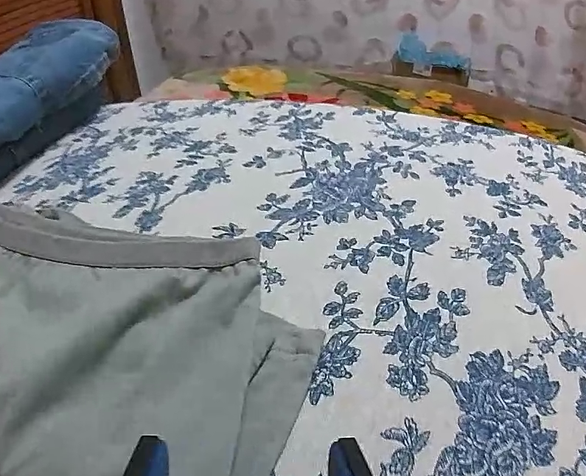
is the camera less than 3.5 inches away from pixel (29, 298)
Reply YES or NO. -> NO
is the camera less than 13 inches away from pixel (21, 374)
Reply YES or NO. -> YES
is the camera less than 6.5 inches away from the bed near (508, 289)
Reply YES or NO. -> NO
is the camera less than 4.2 inches away from pixel (414, 264)
Reply YES or NO. -> NO
is the camera less than 50 inches away from pixel (307, 40)
Reply YES or NO. -> NO
is the camera less than 4 inches away from pixel (410, 275)
Reply YES or NO. -> NO
